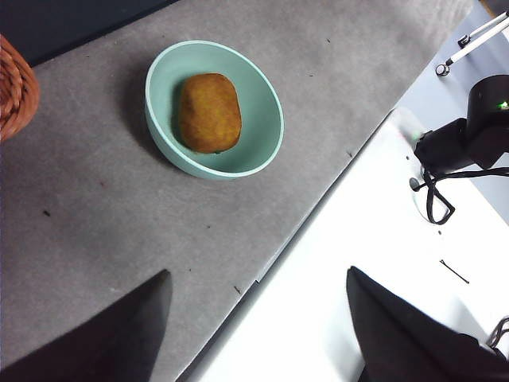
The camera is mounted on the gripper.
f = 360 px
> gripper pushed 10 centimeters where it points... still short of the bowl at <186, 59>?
yes
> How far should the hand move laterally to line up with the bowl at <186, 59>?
65 millimeters left
